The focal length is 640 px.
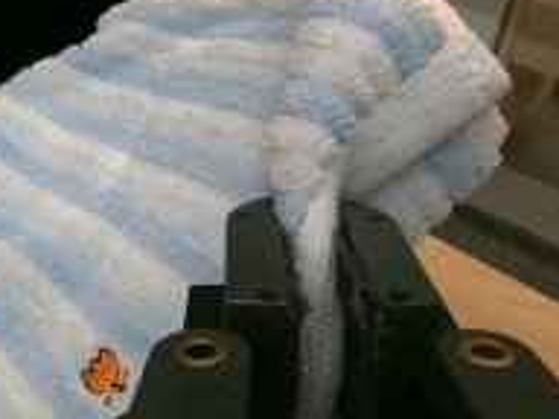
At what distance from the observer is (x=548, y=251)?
1.37 metres

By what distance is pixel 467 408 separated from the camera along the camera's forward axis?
62 millimetres

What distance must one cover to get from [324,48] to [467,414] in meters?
0.08

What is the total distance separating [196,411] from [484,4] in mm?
1370

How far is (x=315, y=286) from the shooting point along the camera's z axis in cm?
9.3

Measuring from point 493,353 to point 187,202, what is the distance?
9.0 centimetres

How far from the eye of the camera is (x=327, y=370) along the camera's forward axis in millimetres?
89

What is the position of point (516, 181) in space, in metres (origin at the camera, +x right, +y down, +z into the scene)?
(0.572, -0.067, 1.558)

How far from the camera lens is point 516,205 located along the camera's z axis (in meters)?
1.49

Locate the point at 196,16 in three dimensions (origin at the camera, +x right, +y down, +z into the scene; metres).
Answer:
(-0.024, -0.055, 0.180)

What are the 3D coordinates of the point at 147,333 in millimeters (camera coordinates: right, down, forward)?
(-26, 24, 124)

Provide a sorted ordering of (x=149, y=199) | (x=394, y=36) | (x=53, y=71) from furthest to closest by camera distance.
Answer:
(x=53, y=71), (x=149, y=199), (x=394, y=36)

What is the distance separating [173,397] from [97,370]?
66 millimetres

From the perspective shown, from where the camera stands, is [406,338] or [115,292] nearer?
[406,338]

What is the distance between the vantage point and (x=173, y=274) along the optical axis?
0.433 ft

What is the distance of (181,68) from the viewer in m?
0.17

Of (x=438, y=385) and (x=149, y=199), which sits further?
(x=149, y=199)

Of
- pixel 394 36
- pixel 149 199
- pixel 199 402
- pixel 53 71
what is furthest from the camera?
pixel 53 71

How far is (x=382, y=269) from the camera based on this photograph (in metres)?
0.08

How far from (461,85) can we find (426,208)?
0.094 ft

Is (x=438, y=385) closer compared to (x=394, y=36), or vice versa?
(x=438, y=385)

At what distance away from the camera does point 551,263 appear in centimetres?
134.9
